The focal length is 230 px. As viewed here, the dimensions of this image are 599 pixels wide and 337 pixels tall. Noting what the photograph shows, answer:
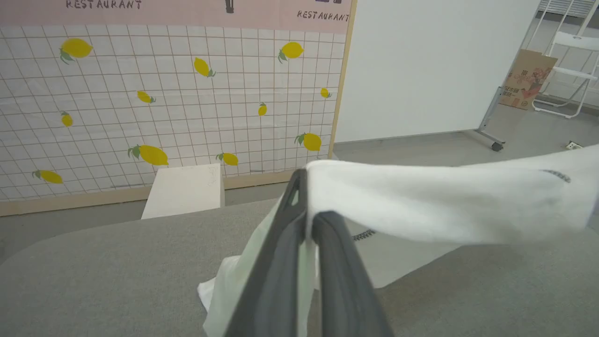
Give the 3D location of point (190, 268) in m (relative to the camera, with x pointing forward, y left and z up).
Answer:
(0.323, 0.153, -0.155)

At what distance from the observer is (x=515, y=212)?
0.127 metres

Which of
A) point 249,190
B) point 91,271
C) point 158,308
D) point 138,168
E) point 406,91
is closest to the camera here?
point 158,308

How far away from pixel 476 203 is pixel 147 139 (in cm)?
89.4

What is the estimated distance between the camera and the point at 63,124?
0.669 meters

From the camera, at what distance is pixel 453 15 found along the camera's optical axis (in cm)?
102.0

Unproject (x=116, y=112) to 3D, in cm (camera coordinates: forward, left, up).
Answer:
(69.5, 56.2, 14.8)

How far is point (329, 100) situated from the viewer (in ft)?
2.899

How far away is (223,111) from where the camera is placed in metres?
0.791

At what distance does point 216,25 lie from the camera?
64.7 centimetres

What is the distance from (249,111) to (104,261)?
1.966 ft

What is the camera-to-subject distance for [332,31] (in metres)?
0.745

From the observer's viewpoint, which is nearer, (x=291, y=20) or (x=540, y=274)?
(x=540, y=274)

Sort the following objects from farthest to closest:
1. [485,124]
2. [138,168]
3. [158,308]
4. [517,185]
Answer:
[485,124], [138,168], [158,308], [517,185]

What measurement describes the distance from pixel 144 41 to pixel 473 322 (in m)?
0.907

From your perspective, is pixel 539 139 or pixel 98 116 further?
pixel 539 139

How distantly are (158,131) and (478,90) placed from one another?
5.503 feet

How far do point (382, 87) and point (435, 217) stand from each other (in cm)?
113.6

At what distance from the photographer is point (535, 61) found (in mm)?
1891

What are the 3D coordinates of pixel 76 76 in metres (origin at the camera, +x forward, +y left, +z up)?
(0.613, 0.617, 0.233)

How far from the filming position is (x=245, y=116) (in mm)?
824

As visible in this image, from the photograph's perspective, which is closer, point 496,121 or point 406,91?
point 406,91

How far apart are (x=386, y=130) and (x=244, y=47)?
913mm
